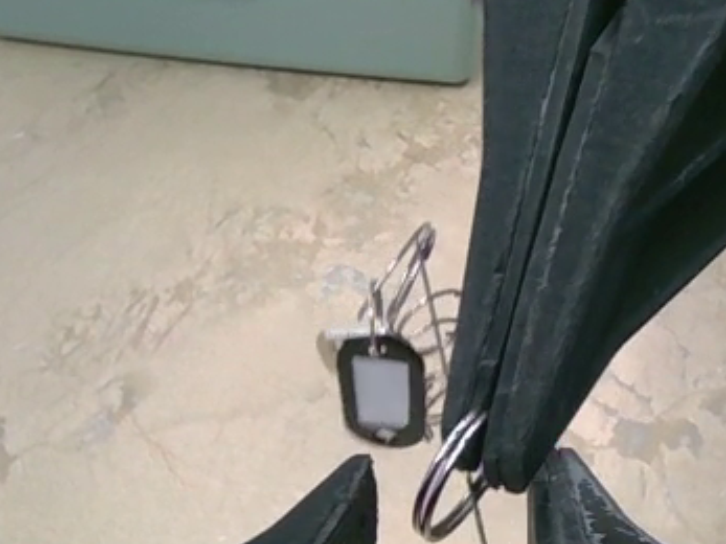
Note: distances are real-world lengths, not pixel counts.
distance between the spot at pixel 17,530 and the spot at pixel 97,308: 15 cm
the spot at pixel 17,530 camera depth: 46 cm
which farther the spot at pixel 97,308 vs the spot at pixel 582,250: the spot at pixel 97,308
the spot at pixel 256,354 camera range: 52 cm
distance camera to the spot at pixel 645,229: 12 cm
farther from viewpoint the spot at pixel 683,511 vs the spot at pixel 545,149: the spot at pixel 683,511
